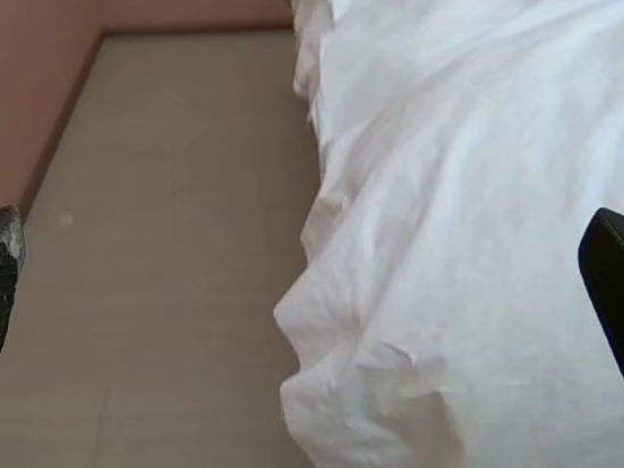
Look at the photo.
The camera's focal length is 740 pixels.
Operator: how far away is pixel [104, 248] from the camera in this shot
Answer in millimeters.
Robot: 1480 millimeters
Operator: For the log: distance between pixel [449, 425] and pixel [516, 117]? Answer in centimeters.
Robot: 26.0 centimeters
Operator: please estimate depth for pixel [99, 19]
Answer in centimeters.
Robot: 245.6 centimeters
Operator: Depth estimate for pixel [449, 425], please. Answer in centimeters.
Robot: 51.1 centimeters
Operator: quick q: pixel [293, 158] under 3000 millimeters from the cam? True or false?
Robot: true
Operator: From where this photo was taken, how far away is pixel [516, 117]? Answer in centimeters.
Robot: 61.7 centimeters
